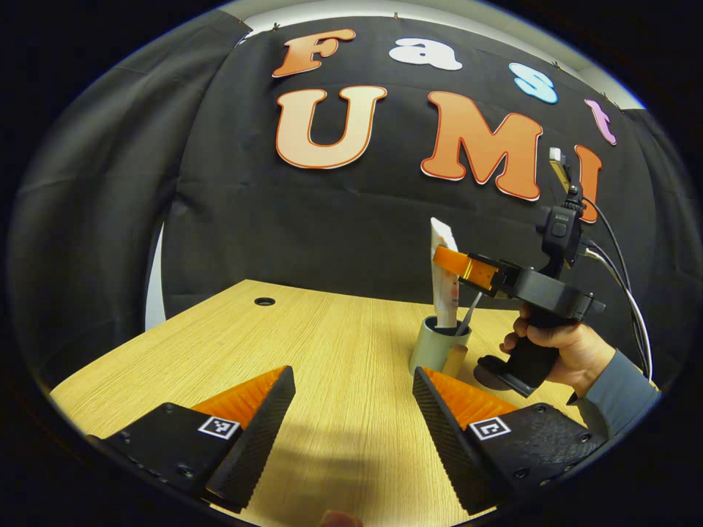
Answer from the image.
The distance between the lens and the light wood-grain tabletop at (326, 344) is 42.0 centimetres.
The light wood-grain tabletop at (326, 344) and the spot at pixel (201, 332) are 25.6 centimetres apart.
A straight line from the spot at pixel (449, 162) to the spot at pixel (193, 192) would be 84.1 centimetres long.
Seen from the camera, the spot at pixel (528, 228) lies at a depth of 59.9 centimetres.
